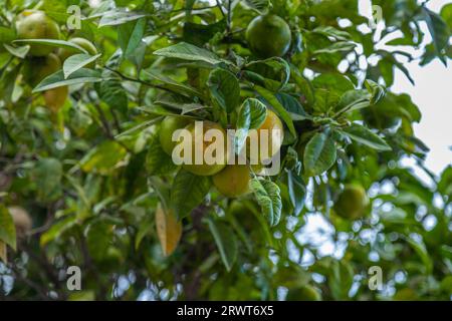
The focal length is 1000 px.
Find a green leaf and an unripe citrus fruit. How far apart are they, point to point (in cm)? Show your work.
Green leaf: at (189, 53), depth ≈ 112.5 cm
Unripe citrus fruit: at (206, 148), depth ≈ 115.6 cm
Difference in the image plane ≈ 10.9 cm
Depth difference = 115.6 - 112.5 = 3.1 cm
Straight-line distance = sqrt(difference in the image plane^2 + depth difference^2) = sqrt(10.9^2 + 3.1^2) = 11.3 cm
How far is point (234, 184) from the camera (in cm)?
119.3
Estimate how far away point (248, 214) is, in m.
1.645
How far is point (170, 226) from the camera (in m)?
1.455
